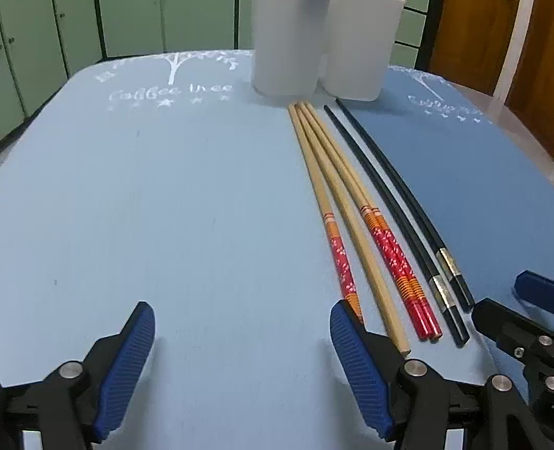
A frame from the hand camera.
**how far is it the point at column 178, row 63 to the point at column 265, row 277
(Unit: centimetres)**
About 32.7 centimeters

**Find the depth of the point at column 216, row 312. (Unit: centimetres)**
About 14.1 centimeters

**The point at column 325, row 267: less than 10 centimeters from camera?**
No

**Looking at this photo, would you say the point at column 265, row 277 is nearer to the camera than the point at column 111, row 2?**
Yes

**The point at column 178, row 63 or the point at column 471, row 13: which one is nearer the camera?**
The point at column 178, row 63

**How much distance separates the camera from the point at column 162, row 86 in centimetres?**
About 30.5 centimeters

